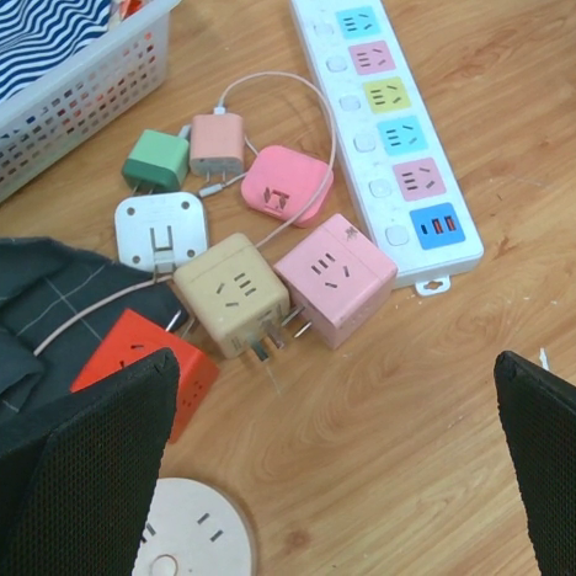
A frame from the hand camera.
Assuming the lens faces north, is the white power strip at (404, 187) east or west of the cube plug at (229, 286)?
Answer: east
Reading the photo as a north-up map, which of the white power strip or the cube plug would you reach first when walking in from its northern edge?
Answer: the white power strip
Which side of the cube plug would I tap, right or left as seen in the image, to move it farther from the white power strip?
Answer: right
If detections are sorted by top-left-origin y in ascending order, which comes first, the white power strip or the cube plug?
Answer: the white power strip
